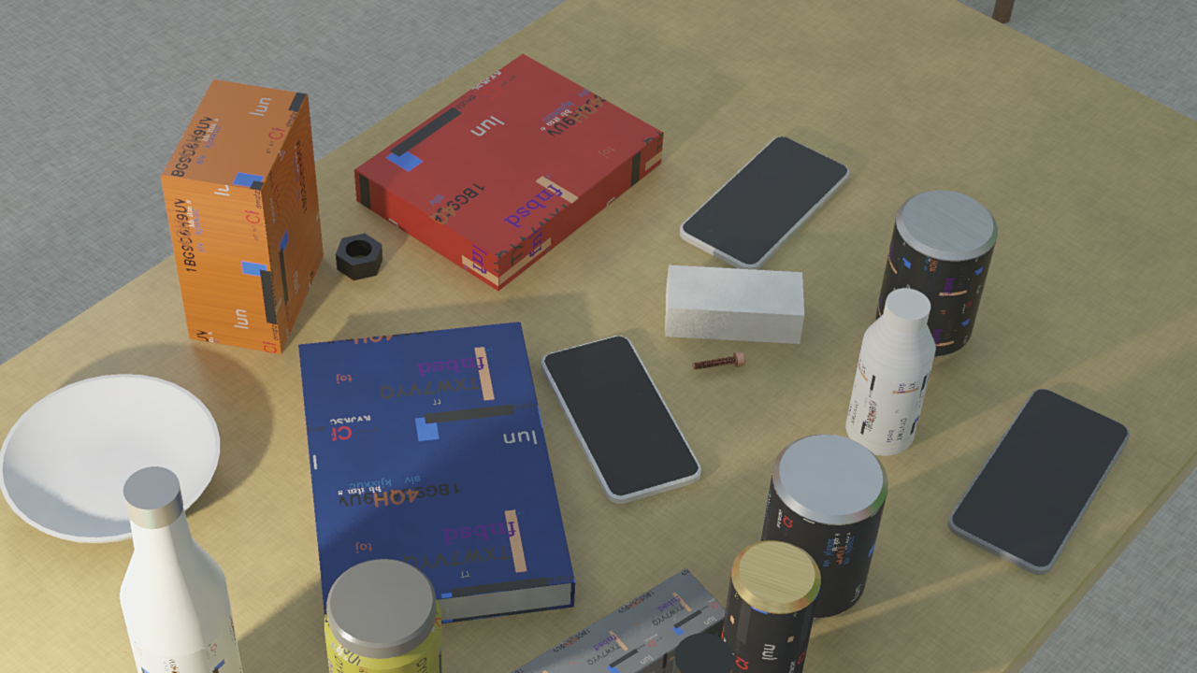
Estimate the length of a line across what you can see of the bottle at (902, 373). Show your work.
Actual size ≈ 4.9 cm
Edge pixels: (858, 363), (928, 380)
Size in the image = √((928 - 858)² + (380 - 363)²) = 72 px
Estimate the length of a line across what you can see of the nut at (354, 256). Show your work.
Actual size ≈ 3.5 cm
Edge pixels: (336, 256), (382, 256)
Size in the image = 382 - 336 = 46 px
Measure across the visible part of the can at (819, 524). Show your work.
Actual size ≈ 7.2 cm
Edge pixels: (765, 512), (876, 538)
Size in the image = √((876 - 765)² + (538 - 512)²) = 114 px
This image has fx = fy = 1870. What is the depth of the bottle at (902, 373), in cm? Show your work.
Depth = focal length × actual size / size in the image = 1870 × 4.9 / 72 = 127.3 cm
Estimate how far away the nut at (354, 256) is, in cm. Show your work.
Depth = focal length × actual size / size in the image = 1870 × 3.5 / 46 = 142.3 cm
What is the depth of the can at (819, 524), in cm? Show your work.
Depth = focal length × actual size / size in the image = 1870 × 7.2 / 114 = 118.1 cm
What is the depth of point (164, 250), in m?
2.48
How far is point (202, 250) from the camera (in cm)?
132.5
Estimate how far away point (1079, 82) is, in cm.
165.1
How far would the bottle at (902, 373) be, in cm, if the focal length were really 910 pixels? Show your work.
Depth = focal length × actual size / size in the image = 910 × 4.9 / 72 = 61.9 cm
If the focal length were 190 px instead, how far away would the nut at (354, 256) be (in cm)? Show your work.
Depth = focal length × actual size / size in the image = 190 × 3.5 / 46 = 14.5 cm
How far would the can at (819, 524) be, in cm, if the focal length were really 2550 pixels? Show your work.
Depth = focal length × actual size / size in the image = 2550 × 7.2 / 114 = 161.1 cm
